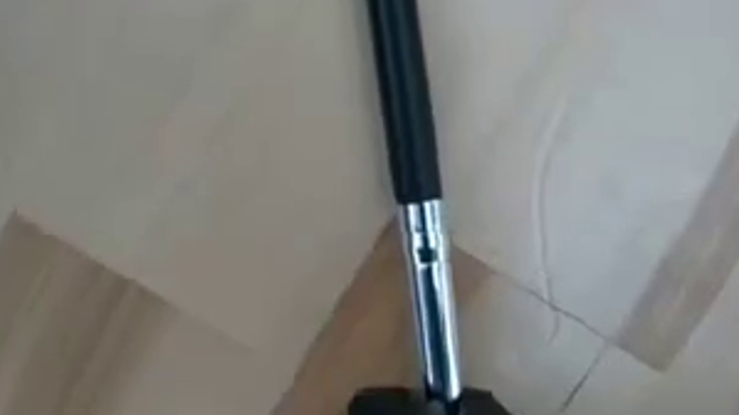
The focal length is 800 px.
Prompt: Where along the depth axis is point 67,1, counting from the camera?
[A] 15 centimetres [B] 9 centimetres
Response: B

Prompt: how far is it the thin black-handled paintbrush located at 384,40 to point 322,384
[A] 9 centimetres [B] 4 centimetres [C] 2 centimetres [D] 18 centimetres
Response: B

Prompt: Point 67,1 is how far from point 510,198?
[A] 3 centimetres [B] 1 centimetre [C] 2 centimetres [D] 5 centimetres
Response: D

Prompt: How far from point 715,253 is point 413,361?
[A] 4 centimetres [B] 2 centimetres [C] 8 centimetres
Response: A

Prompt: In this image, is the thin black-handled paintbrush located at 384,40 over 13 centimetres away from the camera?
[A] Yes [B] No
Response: B

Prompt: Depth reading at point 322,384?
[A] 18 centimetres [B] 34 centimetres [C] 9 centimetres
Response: C

